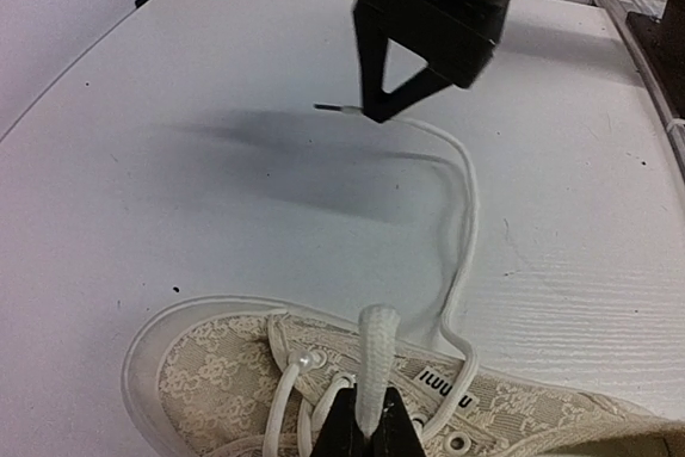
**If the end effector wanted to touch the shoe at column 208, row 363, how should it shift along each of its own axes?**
0.069 meters to the left, 0.042 meters down, 0.044 meters forward.

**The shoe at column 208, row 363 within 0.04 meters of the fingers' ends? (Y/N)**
N

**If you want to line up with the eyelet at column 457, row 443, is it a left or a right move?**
Right.

